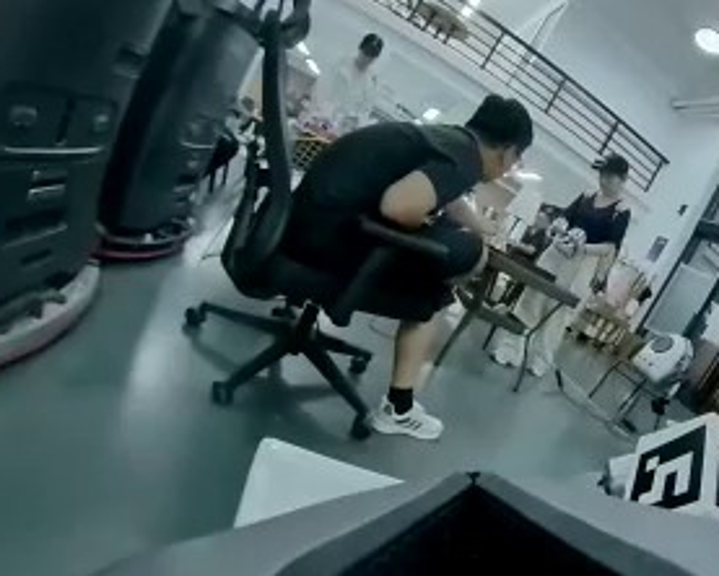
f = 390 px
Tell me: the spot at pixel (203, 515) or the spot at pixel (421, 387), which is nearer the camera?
the spot at pixel (203, 515)

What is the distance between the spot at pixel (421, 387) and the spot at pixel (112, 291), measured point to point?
1.23 m

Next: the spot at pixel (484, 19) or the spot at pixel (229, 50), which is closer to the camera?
the spot at pixel (229, 50)

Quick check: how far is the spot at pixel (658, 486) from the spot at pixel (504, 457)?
1.44 m

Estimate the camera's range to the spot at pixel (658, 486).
0.15 m

